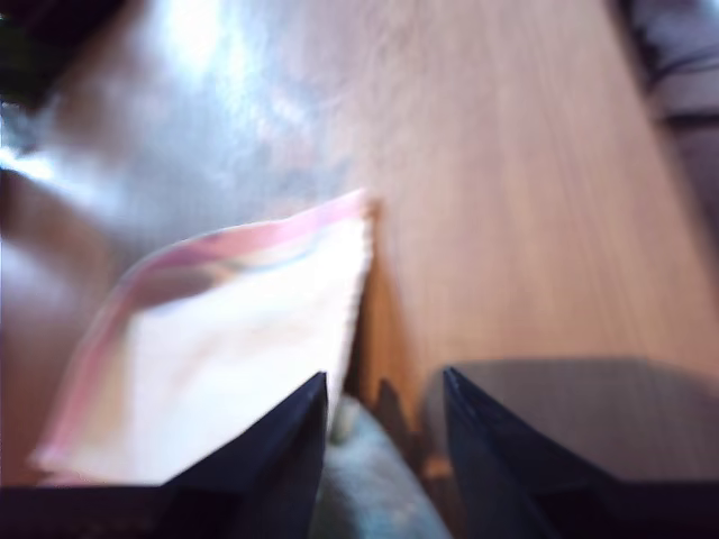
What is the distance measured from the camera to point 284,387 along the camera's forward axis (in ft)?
0.608

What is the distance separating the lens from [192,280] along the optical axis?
248 mm

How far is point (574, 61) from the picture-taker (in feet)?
0.625

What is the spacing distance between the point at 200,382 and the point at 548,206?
0.151m

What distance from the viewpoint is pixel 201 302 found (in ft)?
0.765

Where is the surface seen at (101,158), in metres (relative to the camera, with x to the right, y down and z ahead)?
(-0.199, -0.087, 0.383)

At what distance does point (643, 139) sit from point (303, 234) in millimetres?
138

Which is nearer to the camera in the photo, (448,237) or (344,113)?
(448,237)

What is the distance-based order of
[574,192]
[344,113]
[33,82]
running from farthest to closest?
[33,82] > [344,113] > [574,192]

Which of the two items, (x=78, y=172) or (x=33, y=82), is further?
(x=33, y=82)

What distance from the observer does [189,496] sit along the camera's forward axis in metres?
0.061

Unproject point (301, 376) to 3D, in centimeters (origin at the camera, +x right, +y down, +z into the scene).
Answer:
(-2.4, 3.7, 18.4)

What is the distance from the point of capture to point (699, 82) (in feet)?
0.546

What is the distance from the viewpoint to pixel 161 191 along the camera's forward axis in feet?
1.042

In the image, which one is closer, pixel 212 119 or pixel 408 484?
pixel 408 484

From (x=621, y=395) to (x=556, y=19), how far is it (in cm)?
14.9

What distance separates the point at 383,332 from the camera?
0.188m

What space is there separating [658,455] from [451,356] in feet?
0.210

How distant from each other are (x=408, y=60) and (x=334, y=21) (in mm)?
73

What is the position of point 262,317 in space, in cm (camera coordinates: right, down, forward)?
(-4.3, 1.7, 20.9)

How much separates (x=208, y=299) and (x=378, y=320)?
8.7 cm

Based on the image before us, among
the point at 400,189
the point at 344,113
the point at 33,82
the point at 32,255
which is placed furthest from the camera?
the point at 33,82

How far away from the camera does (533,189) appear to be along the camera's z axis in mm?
178
